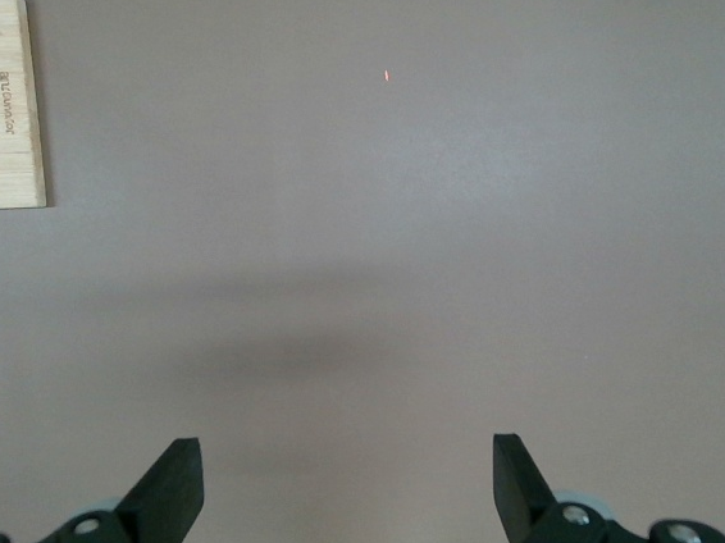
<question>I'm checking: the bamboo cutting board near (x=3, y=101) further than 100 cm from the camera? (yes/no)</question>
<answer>no</answer>
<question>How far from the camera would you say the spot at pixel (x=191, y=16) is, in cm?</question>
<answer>The spot at pixel (x=191, y=16) sits about 57.0 cm away.</answer>
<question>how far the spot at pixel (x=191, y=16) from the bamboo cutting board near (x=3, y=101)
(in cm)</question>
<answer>About 23.7 cm apart.</answer>
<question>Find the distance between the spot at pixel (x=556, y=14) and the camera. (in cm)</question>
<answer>54.7 cm.</answer>
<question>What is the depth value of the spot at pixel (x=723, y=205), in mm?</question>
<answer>Around 564 mm.</answer>
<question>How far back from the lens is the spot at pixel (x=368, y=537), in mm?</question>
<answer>Around 643 mm.</answer>
